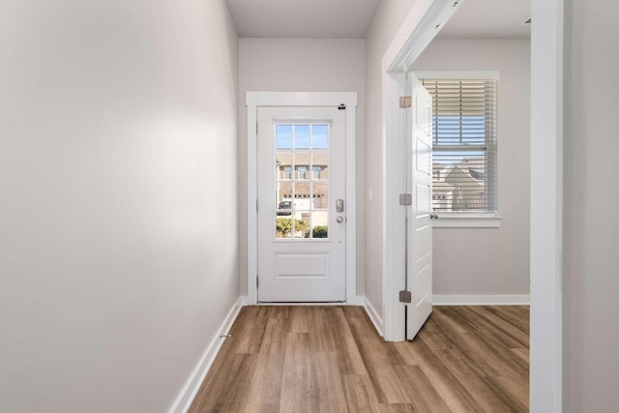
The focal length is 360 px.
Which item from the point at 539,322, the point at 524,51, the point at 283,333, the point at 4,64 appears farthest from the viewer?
the point at 524,51

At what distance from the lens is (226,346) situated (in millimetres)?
2596

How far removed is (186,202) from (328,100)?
214cm

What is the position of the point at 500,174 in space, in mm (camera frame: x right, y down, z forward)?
(1880, -314, 3592)

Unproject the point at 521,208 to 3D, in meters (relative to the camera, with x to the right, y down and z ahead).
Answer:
(2.08, 0.02, 3.58)

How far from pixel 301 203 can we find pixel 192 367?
6.56 ft

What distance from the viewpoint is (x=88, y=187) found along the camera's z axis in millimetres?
1019

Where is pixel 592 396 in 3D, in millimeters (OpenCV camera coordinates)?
(671, 450, 866)

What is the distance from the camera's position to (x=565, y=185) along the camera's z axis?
0.93 metres

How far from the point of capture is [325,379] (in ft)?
6.89

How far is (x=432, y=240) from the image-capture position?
361cm

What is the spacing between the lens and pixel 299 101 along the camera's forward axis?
11.8 ft

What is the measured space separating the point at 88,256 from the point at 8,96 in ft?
1.51

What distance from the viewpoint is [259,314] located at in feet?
10.9

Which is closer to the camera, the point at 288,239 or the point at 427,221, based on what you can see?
the point at 427,221

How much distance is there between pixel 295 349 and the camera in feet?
8.27

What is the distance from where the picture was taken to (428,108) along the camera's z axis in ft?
10.1

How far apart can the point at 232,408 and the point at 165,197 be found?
3.57 feet

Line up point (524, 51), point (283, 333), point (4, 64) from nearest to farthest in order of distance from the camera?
point (4, 64), point (283, 333), point (524, 51)

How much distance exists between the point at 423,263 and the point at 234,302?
169cm

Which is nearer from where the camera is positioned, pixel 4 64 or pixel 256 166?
pixel 4 64

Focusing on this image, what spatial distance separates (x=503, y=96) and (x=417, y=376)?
9.31ft
